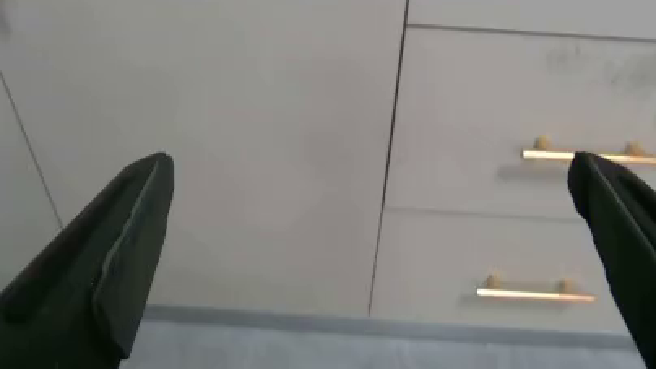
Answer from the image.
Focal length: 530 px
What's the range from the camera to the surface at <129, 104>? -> 57.7 cm
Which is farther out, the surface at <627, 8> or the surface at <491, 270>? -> The surface at <491, 270>
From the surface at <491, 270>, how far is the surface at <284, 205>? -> 31.3 cm
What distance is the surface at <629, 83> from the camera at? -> 53.2 cm
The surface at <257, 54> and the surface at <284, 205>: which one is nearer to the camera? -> The surface at <257, 54>
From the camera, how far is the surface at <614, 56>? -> 51.2 cm
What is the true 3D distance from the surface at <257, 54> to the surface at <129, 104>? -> 15.8 cm
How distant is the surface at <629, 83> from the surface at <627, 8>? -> 8.7 cm
